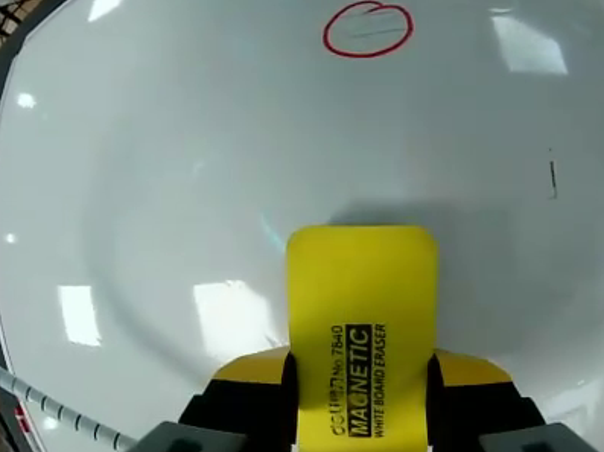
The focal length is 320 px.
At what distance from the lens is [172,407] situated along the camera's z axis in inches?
5.65

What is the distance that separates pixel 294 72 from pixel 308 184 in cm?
5.3

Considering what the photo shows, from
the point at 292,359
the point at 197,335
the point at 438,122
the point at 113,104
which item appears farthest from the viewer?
the point at 113,104

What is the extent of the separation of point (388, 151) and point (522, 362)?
0.365ft

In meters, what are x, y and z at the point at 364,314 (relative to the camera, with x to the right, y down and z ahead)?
(0.018, 0.026, 0.092)

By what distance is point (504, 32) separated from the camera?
113mm

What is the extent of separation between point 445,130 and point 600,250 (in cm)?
9.5

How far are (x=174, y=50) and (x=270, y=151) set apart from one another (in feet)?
0.298

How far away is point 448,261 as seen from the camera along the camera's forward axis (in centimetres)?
11.7

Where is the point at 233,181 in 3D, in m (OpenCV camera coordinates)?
(-0.030, -0.019, 0.138)

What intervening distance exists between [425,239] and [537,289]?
0.068m

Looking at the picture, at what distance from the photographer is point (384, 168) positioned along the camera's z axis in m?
0.124

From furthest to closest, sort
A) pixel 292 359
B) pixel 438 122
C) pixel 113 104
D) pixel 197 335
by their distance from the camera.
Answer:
pixel 113 104 > pixel 197 335 > pixel 438 122 > pixel 292 359

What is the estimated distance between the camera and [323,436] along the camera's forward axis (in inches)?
3.62

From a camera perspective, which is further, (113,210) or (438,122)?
(113,210)

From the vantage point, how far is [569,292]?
0.103 metres

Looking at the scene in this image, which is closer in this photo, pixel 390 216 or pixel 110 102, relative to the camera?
pixel 390 216

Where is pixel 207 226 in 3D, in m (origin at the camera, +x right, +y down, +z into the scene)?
(-0.043, 0.000, 0.140)

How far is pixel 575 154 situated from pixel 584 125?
0.018 metres

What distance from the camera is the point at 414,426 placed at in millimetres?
86

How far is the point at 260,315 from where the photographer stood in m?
0.133

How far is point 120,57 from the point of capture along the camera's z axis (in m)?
0.163

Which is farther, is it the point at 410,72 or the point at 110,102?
the point at 110,102
